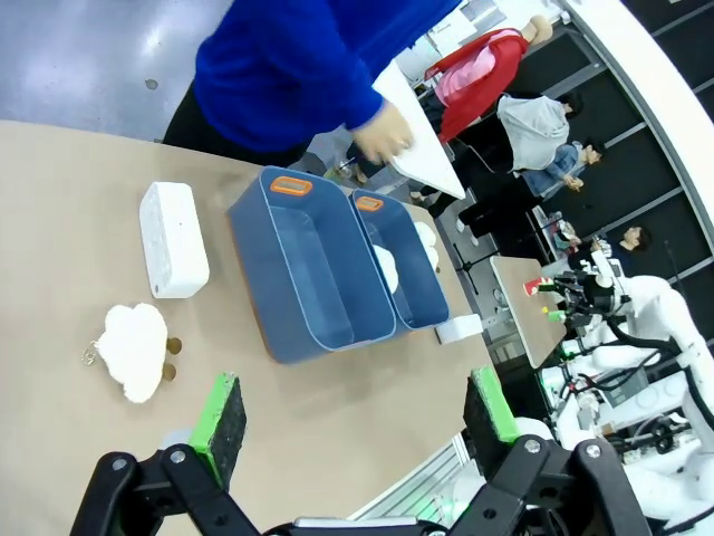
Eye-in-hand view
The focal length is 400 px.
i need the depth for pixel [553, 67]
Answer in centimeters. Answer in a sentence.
From the lens, pixel [553, 67] is about 366 cm away.
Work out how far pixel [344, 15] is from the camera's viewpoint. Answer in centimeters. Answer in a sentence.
From the lens, pixel [344, 15] is about 50 cm away.
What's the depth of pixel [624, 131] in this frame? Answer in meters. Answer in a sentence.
The range from the camera to pixel [624, 131] is 3.35 m.
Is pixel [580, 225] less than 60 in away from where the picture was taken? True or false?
False.
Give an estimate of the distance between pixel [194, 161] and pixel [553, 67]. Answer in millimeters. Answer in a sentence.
The distance of pixel [194, 161] from pixel [553, 67] is about 4429 mm.
